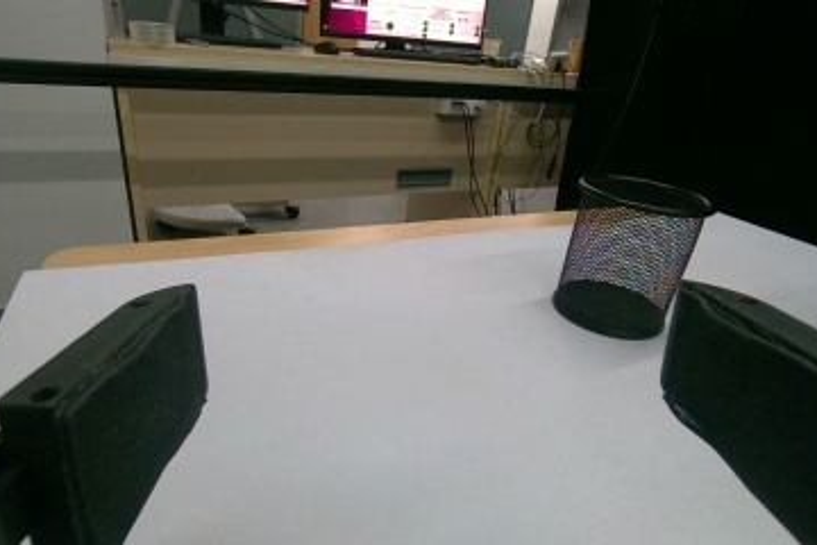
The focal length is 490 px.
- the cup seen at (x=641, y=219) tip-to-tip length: 12.3 cm
